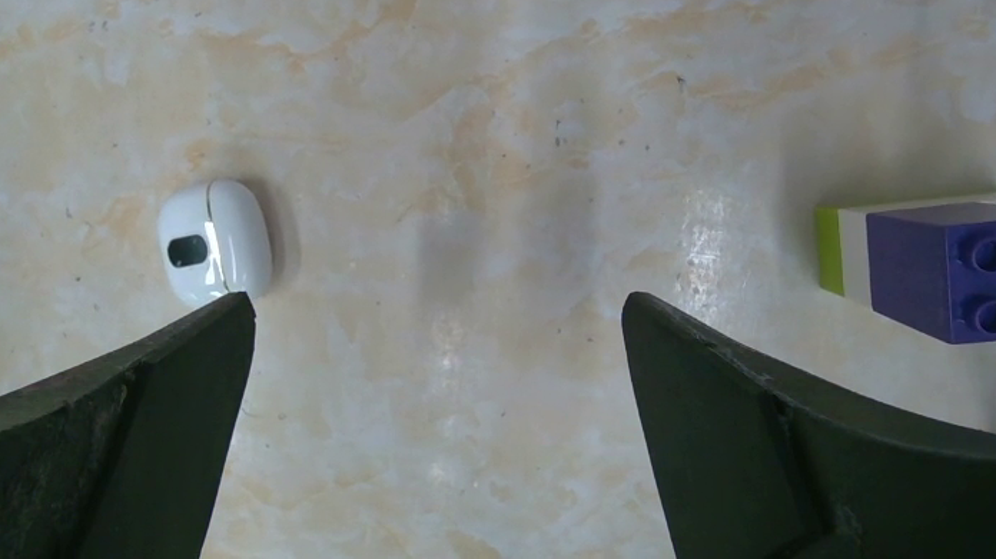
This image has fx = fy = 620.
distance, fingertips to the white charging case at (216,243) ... 13.8 cm
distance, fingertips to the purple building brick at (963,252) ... 13.5 cm
